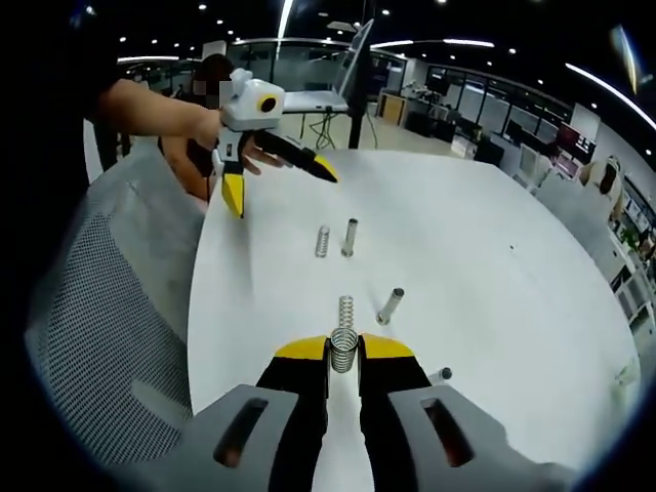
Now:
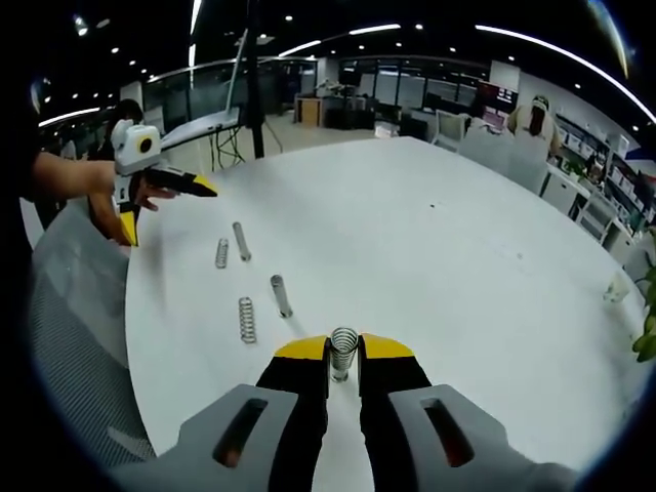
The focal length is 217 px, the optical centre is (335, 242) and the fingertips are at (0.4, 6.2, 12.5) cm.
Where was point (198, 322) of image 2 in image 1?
[288, 309]
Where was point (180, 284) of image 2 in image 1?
[269, 263]
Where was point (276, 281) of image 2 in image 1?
[397, 293]
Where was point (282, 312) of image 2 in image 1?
[380, 317]
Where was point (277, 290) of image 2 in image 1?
[393, 301]
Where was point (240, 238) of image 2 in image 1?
[351, 234]
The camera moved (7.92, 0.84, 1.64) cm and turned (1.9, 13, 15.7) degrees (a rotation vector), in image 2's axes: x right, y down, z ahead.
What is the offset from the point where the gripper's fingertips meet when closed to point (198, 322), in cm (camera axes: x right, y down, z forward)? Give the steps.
Same point in image 1: (288, 309)
Lens distortion: too large to triangulate
Estimated depth ≈ 20.4 cm
Right of the camera ≈ -16.1 cm
Down from the camera ≈ 9.4 cm
Offset = (right, down, depth) - fingertips = (-16.1, 9.4, 20.4) - (0.4, 6.2, 12.5) = (-16.5, 3.2, 7.9) cm
Is that point where the fingertips would close? no
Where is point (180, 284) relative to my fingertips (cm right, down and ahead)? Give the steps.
Same point in image 1: (269, 263)
Lens distortion: too large to triangulate
Estimated depth ≈ 24.4 cm
Right of the camera ≈ -21.8 cm
Down from the camera ≈ 6.0 cm
Offset = (right, down, depth) - fingertips = (-21.8, 6.0, 24.4) - (0.4, 6.2, 12.5) = (-22.2, -0.2, 11.9) cm
Is that point where the fingertips would close? no
